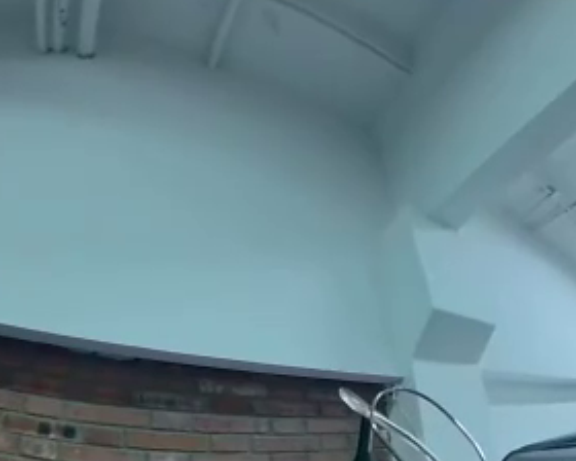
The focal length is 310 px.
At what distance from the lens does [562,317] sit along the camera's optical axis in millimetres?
1954

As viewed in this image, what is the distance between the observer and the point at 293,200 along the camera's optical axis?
1.410m

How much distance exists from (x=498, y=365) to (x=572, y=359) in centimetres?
121.2

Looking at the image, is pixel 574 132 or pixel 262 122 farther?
pixel 262 122

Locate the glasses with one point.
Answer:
[420,429]

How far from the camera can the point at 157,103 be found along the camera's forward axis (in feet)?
4.926

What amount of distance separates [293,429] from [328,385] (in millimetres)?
215

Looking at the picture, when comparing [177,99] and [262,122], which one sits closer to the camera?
[177,99]

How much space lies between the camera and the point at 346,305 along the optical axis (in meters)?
1.142

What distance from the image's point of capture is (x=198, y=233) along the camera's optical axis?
111.4cm

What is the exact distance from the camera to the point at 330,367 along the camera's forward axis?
3.092 ft

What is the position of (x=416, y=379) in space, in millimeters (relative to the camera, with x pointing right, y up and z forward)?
(450, -527, 954)

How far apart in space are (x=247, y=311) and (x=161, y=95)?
117.7 centimetres

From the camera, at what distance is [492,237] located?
215.0 centimetres

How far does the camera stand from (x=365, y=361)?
39.48 inches

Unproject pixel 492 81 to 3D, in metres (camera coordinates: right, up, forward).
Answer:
(0.858, 0.743, 1.228)

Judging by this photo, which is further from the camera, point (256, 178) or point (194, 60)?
point (194, 60)

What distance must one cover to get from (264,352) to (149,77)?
150.0 cm
